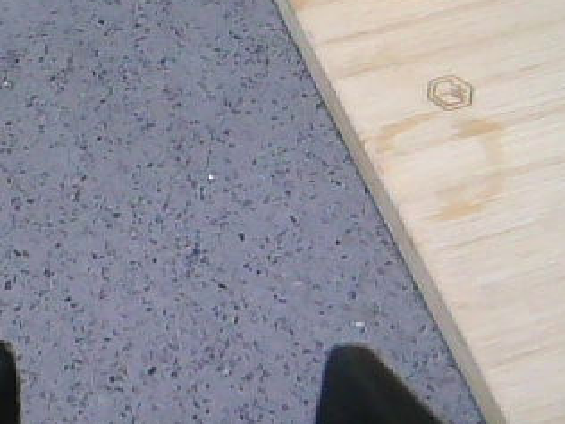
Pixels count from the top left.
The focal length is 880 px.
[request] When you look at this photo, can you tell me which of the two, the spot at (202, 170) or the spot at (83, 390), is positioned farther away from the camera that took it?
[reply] the spot at (202, 170)
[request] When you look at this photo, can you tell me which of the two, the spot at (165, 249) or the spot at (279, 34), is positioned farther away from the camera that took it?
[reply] the spot at (279, 34)
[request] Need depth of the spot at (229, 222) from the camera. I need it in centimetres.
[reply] 32.3cm
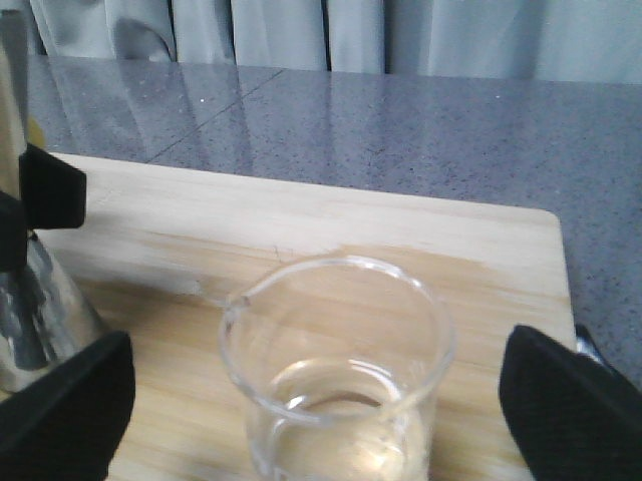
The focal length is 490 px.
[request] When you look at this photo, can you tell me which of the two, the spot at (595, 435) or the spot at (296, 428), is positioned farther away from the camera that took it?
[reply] the spot at (296, 428)
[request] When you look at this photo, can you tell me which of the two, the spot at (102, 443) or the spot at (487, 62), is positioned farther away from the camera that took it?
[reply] the spot at (487, 62)
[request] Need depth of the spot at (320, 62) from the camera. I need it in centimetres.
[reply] 58.0cm
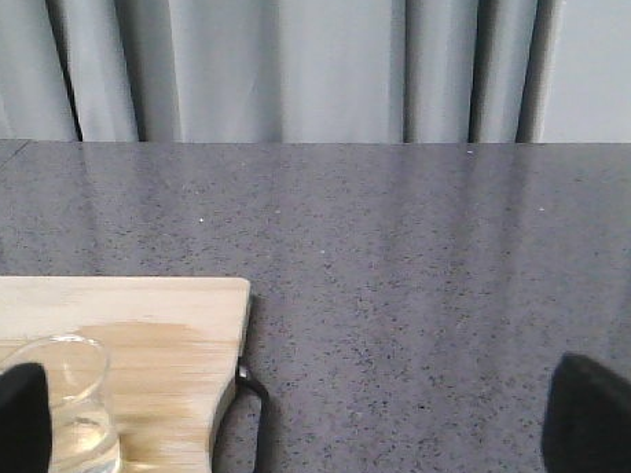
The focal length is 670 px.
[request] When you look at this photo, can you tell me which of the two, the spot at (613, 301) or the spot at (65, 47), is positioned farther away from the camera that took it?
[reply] the spot at (65, 47)
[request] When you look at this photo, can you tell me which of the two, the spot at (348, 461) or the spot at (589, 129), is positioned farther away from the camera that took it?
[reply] the spot at (589, 129)
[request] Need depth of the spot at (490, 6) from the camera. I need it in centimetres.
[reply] 69.5cm
